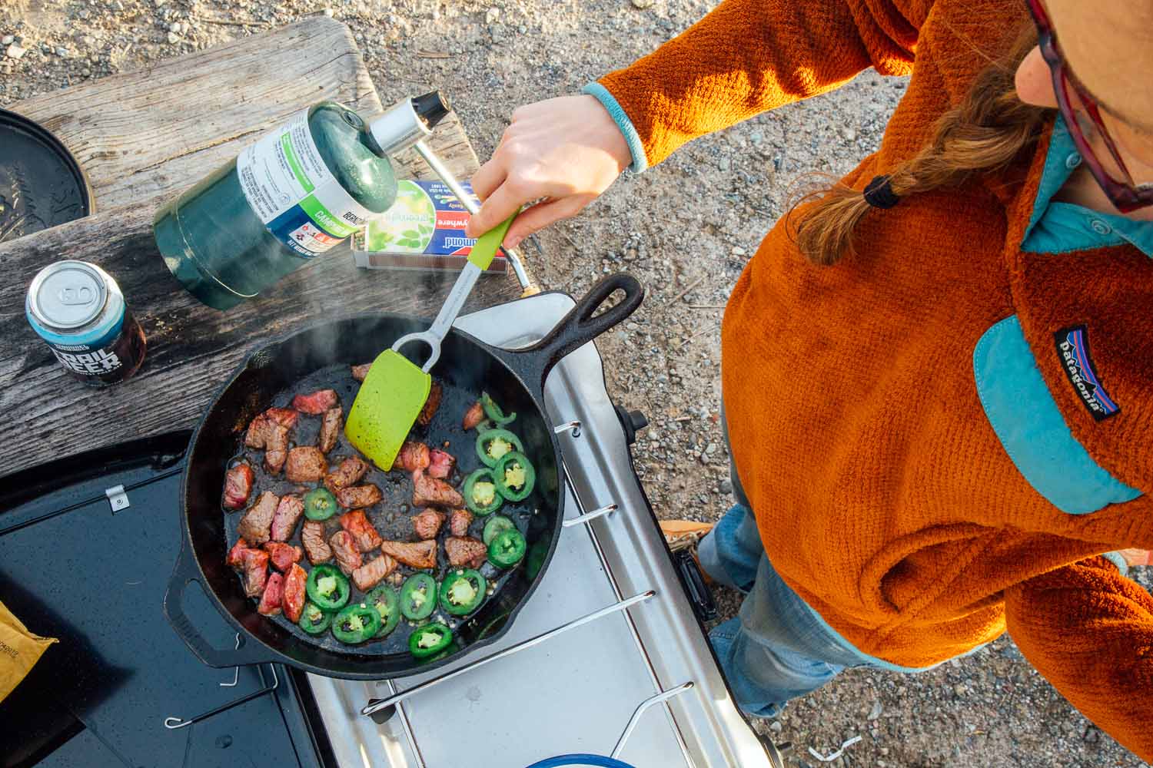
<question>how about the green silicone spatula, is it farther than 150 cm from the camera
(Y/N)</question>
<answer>N.</answer>
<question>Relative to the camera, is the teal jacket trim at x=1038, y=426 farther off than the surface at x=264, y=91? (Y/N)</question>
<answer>N.</answer>
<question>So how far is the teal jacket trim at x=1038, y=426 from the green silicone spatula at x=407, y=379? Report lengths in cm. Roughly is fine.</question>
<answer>Roughly 45 cm.</answer>
